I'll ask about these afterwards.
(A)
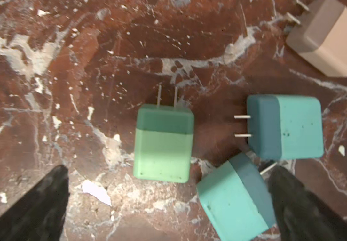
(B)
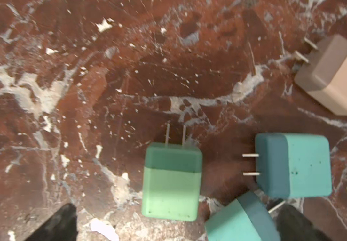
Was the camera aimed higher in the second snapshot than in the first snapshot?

Yes

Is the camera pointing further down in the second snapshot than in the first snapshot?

No

